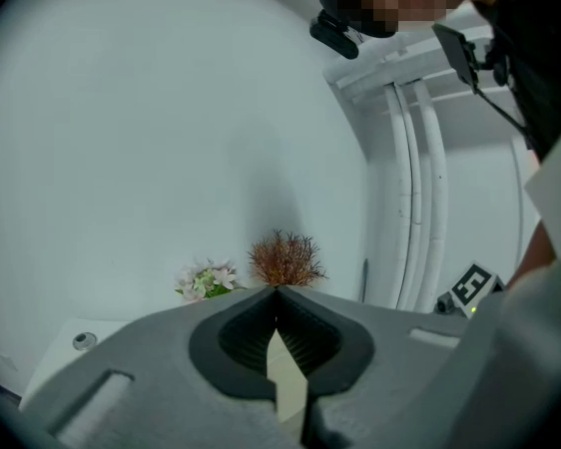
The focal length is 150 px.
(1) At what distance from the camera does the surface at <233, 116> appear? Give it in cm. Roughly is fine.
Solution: about 42 centimeters
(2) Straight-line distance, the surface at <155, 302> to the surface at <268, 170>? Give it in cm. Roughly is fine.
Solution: about 56 centimeters
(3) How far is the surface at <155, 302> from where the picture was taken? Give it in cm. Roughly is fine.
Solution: about 33 centimeters
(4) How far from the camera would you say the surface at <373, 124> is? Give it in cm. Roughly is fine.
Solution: about 94 centimeters
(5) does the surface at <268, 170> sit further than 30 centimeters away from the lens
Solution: yes
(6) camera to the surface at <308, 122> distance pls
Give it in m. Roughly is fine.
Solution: about 0.63 meters
